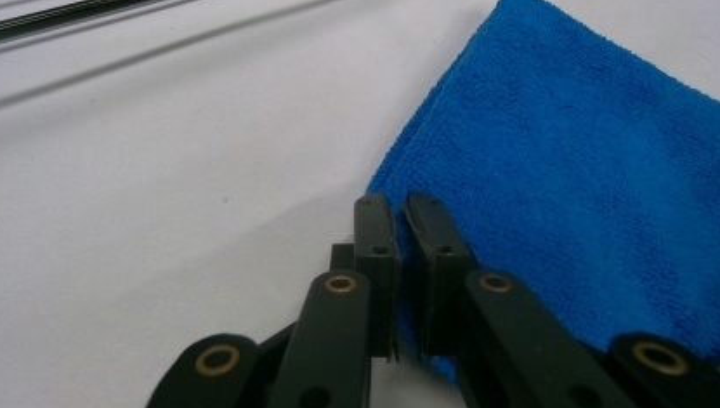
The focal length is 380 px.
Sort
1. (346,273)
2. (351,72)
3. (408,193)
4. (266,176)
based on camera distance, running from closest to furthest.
(346,273)
(408,193)
(266,176)
(351,72)

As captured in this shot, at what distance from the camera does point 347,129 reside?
133 millimetres

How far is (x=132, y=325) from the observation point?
93 mm

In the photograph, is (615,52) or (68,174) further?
(615,52)

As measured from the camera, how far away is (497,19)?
15.5 centimetres

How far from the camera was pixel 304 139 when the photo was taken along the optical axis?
0.417ft

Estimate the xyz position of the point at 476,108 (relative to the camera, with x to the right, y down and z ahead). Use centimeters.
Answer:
(3.8, -3.2, 12.4)

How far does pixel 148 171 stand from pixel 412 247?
3.20 inches

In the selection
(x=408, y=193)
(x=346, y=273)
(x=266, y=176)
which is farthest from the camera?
(x=266, y=176)

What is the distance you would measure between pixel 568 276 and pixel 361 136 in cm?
7.7

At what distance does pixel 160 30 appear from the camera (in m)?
0.134

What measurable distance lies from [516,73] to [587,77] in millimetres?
35

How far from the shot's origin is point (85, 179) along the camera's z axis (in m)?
0.106

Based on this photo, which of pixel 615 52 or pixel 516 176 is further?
pixel 615 52

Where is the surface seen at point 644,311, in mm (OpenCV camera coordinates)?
(77, 29, 101)

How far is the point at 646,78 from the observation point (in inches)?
6.14

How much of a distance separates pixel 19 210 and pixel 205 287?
5.3 cm

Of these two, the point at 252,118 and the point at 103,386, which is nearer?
the point at 103,386

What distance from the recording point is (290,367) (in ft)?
0.168

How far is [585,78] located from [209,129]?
145 mm

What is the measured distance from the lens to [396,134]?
0.136 meters

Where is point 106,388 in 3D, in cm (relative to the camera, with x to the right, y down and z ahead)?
(-5.9, 4.3, 8.7)

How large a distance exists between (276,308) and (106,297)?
43mm
